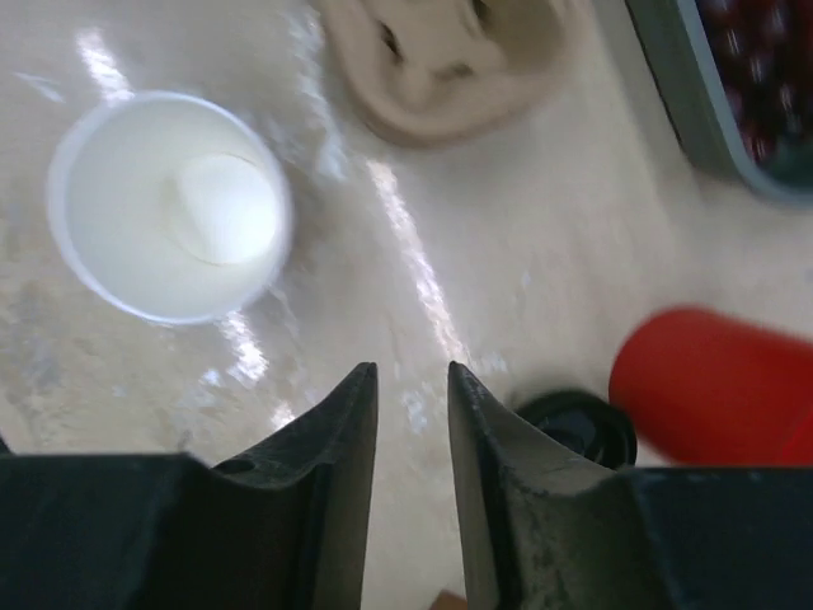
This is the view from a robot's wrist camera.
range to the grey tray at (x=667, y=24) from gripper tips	23.3cm
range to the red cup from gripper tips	19.2cm
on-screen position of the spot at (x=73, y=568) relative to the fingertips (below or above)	below
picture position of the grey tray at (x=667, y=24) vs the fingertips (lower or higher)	higher
